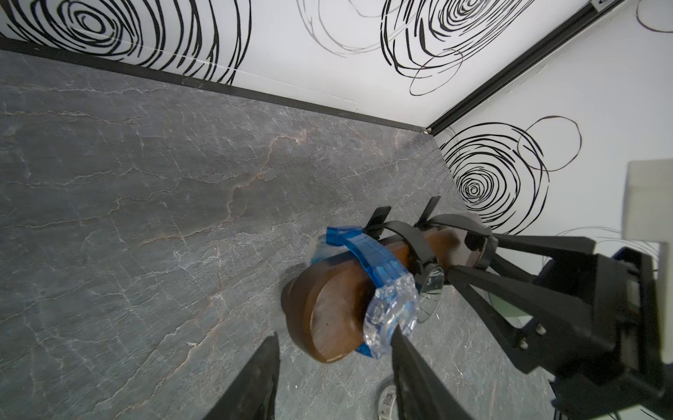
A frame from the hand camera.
(1) Between the spot at pixel [199, 226] and the blue watch near [391, 312], which is nearer the lens? Answer in a sentence.
Solution: Comparing the blue watch near [391, 312] with the spot at pixel [199, 226], the nearer to the camera is the blue watch near [391, 312].
(2) Could you estimate how far the spot at pixel [179, 119] is from the camera? Answer in a sentence.
Solution: The spot at pixel [179, 119] lies at roughly 26.3 cm from the camera.
(3) In this picture, how far from the camera is the spot at pixel [516, 119]? Answer in a sentence.
Solution: Relative to the camera, the spot at pixel [516, 119] sits at a depth of 61.4 cm.
(4) For this photo, is the spot at pixel [476, 255] or the spot at pixel [570, 13] closer to the camera? Answer in a sentence.
Solution: Between the spot at pixel [476, 255] and the spot at pixel [570, 13], the lens is nearest to the spot at pixel [476, 255].
(5) Give me the range from the camera to the spot at pixel [107, 265]. Answer in a sentence.
Solution: The depth of the spot at pixel [107, 265] is 18.5 cm.
(6) Tell me how far into the scene the spot at pixel [461, 257] sits, measured from the camera. Answer in a sentence.
Solution: In camera coordinates, the spot at pixel [461, 257] has a depth of 20.3 cm.
(7) Next, the distance between the blue watch near [391, 312] and the spot at pixel [199, 226]. Answer in a sentence.
Solution: distance from the blue watch near [391, 312] to the spot at pixel [199, 226] is roughly 20.5 cm
